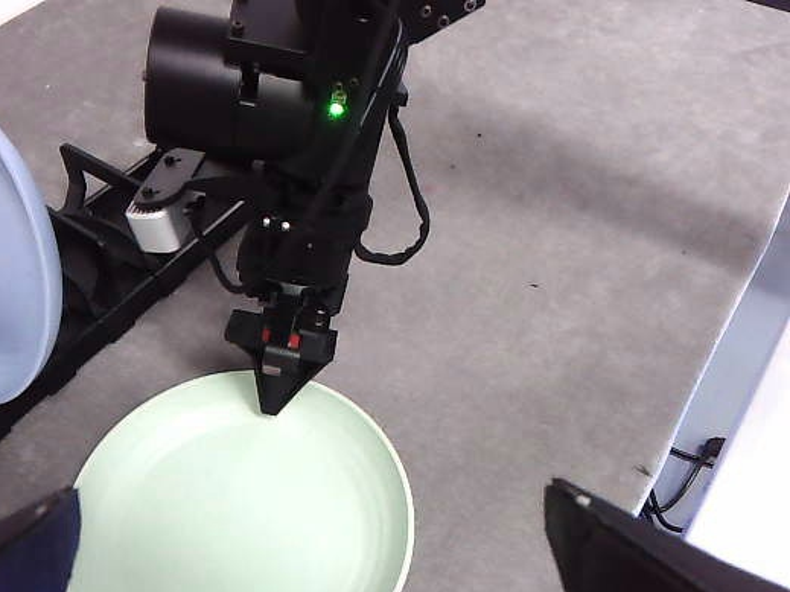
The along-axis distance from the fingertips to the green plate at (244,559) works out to 0.222 metres.
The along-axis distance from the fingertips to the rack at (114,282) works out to 0.370 metres.
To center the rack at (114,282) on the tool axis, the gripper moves 0.143 metres left and 0.045 metres down.
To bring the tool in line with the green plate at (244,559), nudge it left.
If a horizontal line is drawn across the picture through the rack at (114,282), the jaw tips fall below it.
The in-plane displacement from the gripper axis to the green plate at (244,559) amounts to 0.041 metres left and 0.174 metres down.
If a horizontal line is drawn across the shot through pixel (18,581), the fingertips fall above it.
